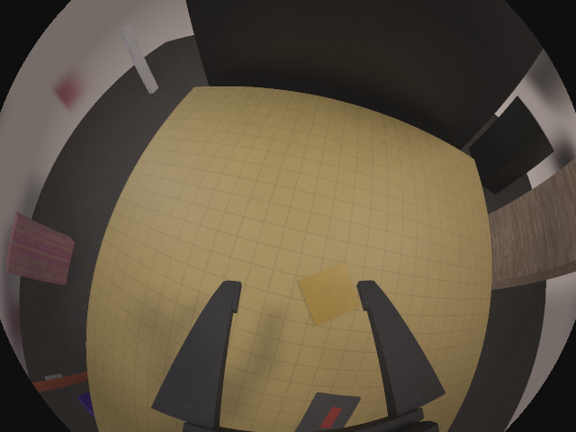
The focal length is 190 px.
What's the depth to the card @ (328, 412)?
4.8 inches
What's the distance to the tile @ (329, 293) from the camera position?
6.7 inches
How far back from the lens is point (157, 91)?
66.7 inches
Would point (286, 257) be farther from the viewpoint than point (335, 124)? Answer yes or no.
No
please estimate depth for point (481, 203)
8.5 inches
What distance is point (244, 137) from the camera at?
9.4 inches
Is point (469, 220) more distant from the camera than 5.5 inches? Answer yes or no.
Yes
